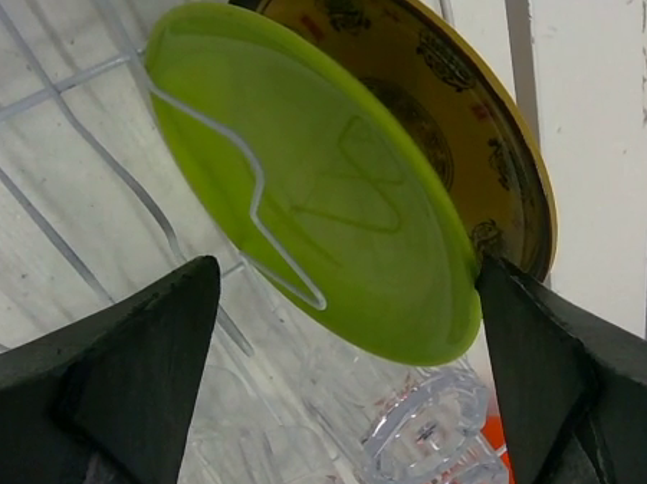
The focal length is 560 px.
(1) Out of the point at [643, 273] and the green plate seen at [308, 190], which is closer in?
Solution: green plate seen at [308, 190]
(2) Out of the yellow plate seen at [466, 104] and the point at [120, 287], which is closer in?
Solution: yellow plate seen at [466, 104]
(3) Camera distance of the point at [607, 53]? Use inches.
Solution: 13.6
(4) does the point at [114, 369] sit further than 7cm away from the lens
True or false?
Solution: true
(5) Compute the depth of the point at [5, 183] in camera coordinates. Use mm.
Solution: 224
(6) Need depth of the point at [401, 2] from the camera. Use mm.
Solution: 144
